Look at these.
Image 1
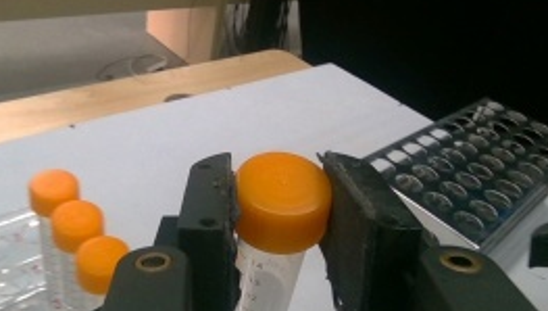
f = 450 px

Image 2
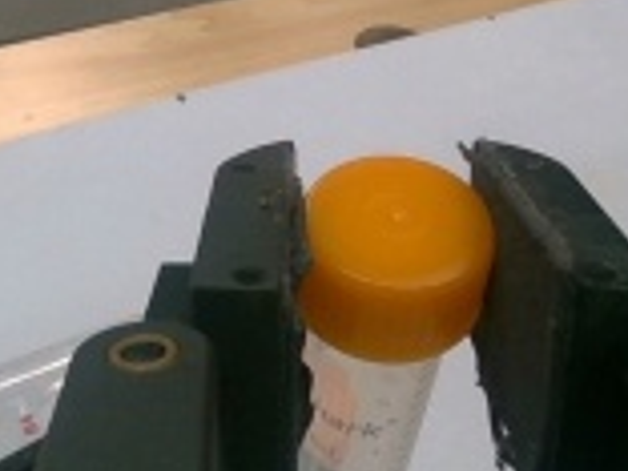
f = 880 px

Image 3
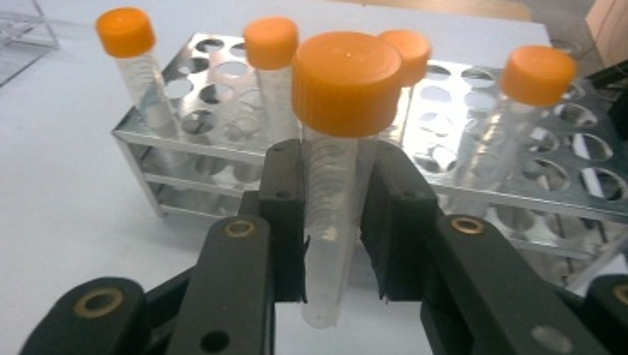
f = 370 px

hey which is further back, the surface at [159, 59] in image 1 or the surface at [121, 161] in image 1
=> surface at [159, 59] in image 1
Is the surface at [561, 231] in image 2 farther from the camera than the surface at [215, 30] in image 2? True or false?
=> False
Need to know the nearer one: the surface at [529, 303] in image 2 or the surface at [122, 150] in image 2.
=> surface at [529, 303] in image 2
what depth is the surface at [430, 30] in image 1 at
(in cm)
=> 120.3
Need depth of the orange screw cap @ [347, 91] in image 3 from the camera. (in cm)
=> 5.9
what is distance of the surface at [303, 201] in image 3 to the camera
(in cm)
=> 7.8
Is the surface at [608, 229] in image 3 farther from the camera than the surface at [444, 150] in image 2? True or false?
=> False
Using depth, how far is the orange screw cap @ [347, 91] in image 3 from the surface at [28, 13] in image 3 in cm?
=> 53.0
